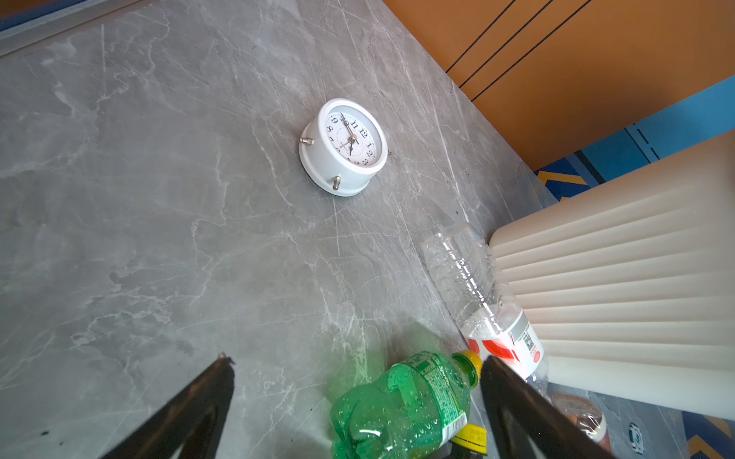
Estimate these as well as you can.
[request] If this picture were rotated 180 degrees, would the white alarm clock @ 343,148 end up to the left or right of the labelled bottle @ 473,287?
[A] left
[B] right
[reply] B
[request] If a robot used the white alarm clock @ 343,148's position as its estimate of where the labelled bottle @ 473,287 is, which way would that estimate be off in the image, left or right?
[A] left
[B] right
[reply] A
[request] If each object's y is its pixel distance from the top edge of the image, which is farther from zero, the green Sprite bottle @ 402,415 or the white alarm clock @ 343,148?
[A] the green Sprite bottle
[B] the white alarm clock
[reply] A
